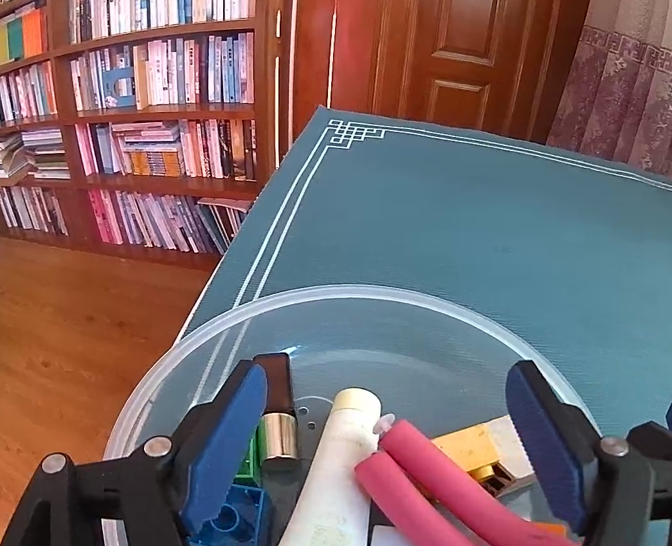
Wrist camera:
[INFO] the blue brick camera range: 13 cm
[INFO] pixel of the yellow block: column 467, row 444
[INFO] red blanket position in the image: No red blanket in view
